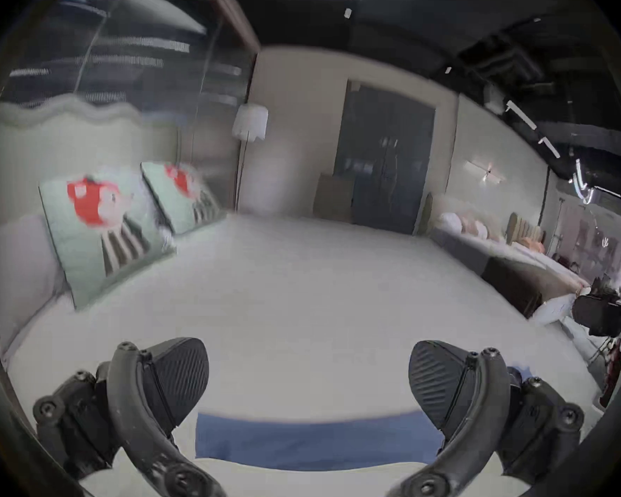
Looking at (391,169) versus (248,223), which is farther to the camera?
(391,169)

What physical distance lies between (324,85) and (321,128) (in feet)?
2.248

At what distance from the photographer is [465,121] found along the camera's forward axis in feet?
7.328

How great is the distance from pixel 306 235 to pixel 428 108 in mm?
3075

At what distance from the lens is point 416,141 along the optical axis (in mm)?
2470

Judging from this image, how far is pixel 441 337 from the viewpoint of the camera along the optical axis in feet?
1.312

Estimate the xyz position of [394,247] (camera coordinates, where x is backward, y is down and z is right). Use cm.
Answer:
(-106.2, -0.8, 47.0)

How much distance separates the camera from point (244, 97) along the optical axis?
215.4 centimetres

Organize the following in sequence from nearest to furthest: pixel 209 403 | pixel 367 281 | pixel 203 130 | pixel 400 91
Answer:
pixel 209 403, pixel 367 281, pixel 203 130, pixel 400 91

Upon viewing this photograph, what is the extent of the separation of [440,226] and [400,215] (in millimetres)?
658

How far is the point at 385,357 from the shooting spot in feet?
1.143

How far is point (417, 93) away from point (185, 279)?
3.592 m

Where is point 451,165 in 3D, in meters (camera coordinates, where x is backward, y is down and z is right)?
(-2.541, -1.349, 2.296)

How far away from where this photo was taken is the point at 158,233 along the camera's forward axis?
1.814 feet

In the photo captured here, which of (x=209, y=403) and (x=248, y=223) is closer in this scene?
(x=209, y=403)

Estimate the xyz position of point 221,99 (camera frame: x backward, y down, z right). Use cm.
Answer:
(-165.4, -164.4, -98.0)

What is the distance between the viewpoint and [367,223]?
2.957m

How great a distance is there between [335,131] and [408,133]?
1.126m

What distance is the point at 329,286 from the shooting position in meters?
0.587

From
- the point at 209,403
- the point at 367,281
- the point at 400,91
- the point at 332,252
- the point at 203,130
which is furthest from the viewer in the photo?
the point at 400,91

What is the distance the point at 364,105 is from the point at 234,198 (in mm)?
2278

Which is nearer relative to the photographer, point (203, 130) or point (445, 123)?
point (203, 130)

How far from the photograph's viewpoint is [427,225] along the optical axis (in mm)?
2722
